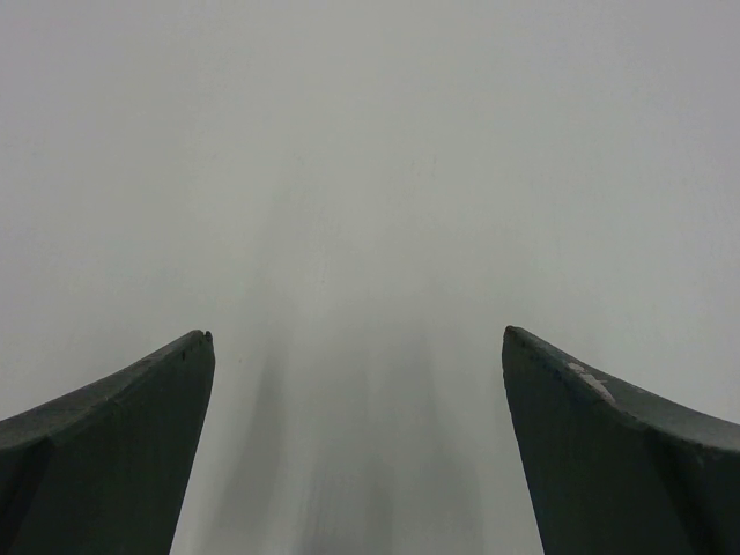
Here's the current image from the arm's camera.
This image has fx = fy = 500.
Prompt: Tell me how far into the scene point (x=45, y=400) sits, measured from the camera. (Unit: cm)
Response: 19.8 cm

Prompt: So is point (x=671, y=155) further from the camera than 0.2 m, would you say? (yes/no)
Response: yes

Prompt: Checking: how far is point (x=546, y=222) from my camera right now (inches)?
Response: 9.5 in

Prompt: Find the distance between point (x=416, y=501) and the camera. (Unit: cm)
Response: 18.2 cm

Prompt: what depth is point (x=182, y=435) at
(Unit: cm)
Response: 12.1 cm

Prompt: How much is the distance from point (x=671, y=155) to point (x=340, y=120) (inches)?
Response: 6.9 in

